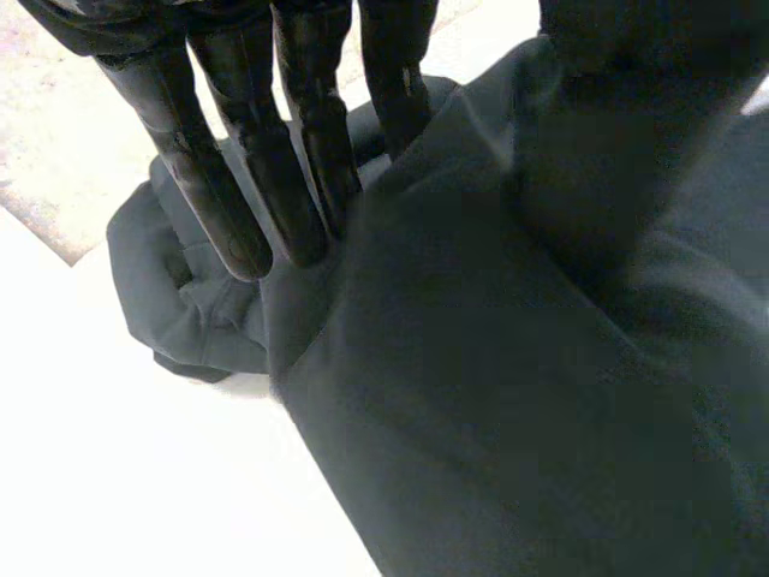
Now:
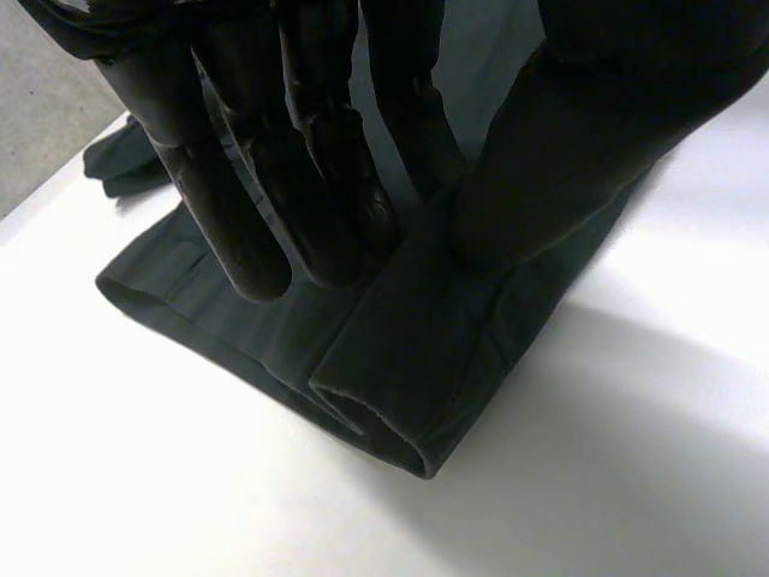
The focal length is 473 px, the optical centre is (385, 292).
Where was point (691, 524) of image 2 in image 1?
out of view
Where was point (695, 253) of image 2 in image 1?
out of view
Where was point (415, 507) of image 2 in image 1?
out of view
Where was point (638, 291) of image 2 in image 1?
out of view
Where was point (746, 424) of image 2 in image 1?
out of view
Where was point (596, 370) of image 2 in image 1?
out of view
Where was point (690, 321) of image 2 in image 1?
out of view
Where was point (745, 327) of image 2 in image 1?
out of view
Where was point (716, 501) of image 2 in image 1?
out of view
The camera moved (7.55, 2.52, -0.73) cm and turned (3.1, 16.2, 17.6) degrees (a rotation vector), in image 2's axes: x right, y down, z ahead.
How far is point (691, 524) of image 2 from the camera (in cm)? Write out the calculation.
Match in image 1: out of view, so can't triangulate
Estimated depth ~ 11.0 cm
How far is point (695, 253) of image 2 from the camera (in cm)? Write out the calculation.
Match in image 1: out of view, so can't triangulate
Estimated depth ~ 14.8 cm
